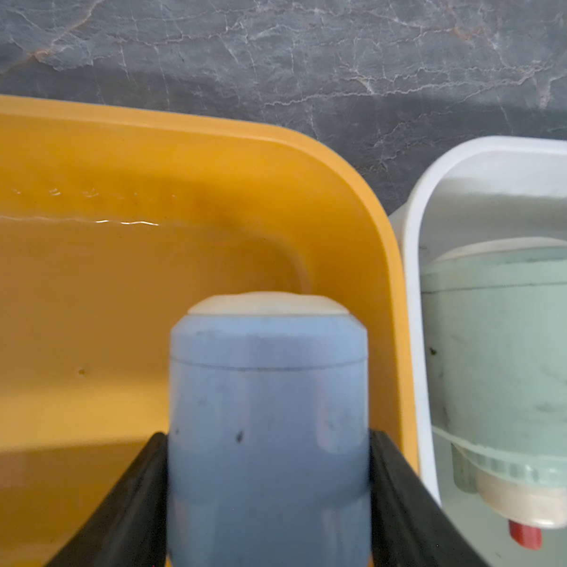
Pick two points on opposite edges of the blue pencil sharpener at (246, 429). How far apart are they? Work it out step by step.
Real size ≈ 4.9 cm
Opposite edges: (169, 429), (368, 429)
Apparent size = 368 − 169 = 199 px
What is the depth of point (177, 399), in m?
0.077
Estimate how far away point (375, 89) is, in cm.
19.9
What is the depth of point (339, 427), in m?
0.072
